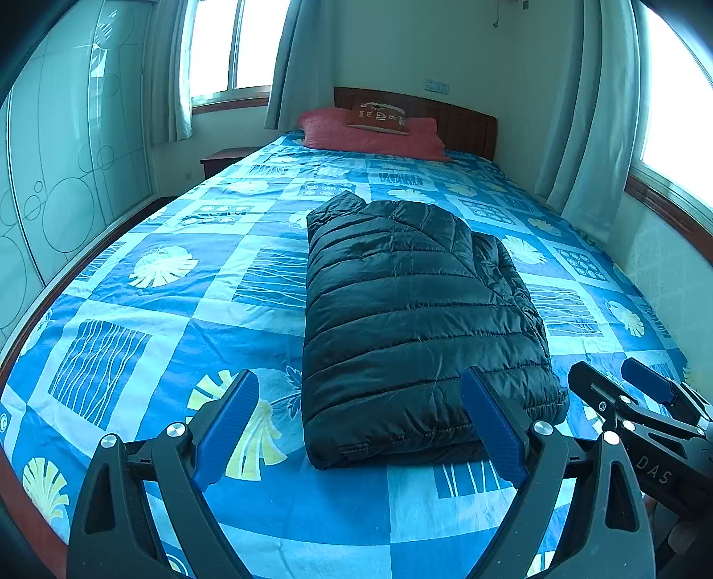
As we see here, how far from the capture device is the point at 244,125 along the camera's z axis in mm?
1628

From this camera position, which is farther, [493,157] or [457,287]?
[493,157]

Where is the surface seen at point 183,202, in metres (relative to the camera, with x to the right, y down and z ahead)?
(-0.495, -0.266, 0.619)

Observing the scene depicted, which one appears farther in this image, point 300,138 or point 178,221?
point 300,138

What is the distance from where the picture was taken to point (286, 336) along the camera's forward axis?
31.8cm

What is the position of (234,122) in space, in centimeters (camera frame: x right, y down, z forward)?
(-95.7, -133.4, 160.7)

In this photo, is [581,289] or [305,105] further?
[305,105]

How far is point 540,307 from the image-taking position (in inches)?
16.69

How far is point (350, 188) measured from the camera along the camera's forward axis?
0.772 m

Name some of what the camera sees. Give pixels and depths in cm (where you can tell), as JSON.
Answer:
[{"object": "black quilted puffer jacket", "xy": [415, 321], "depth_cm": 22.5}, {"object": "glass wardrobe", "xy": [58, 169]}, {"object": "nightstand", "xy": [223, 158], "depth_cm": 147.3}, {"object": "blue patterned bedspread", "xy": [147, 312], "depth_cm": 29.8}]

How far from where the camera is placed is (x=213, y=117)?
1.564 meters

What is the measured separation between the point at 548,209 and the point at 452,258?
1.057 m

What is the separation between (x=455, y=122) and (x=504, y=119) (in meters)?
0.371

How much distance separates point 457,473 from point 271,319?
0.908ft

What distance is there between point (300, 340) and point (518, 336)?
23.8cm

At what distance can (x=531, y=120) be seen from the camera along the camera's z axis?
1.079 meters

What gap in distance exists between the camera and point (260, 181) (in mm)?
786

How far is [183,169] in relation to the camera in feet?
5.887
